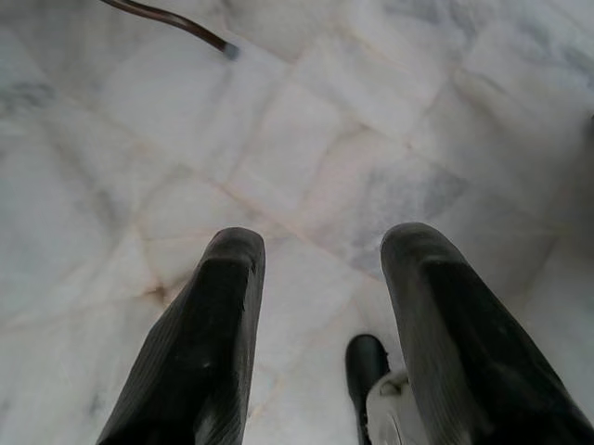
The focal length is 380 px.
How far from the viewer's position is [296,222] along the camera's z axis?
68.5cm

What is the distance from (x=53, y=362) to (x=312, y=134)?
0.62m

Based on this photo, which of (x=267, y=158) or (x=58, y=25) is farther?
(x=58, y=25)

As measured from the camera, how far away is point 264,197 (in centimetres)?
69.9

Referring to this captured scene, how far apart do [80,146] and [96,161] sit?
2.46 inches

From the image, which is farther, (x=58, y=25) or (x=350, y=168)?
(x=58, y=25)

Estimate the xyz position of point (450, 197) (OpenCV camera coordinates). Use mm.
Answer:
(274, -45, 685)

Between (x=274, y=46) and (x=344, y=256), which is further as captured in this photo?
(x=274, y=46)

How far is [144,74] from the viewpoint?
0.82m

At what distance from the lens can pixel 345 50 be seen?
2.502 feet

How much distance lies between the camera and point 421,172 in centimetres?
69.5

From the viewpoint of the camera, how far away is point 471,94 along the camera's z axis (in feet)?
2.41

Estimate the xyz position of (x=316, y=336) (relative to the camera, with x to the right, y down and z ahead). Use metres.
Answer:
(0.027, 0.196, 0.641)

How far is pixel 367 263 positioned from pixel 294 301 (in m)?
0.14

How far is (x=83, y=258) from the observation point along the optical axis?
27.95 inches

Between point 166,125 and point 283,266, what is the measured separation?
1.278 feet

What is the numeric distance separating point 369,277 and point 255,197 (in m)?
0.25

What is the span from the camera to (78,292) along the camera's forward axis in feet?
2.26

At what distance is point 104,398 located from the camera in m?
0.64

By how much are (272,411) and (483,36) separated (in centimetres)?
82.5

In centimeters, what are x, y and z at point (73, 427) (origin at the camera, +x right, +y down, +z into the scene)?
(-38.4, 35.0, 63.0)
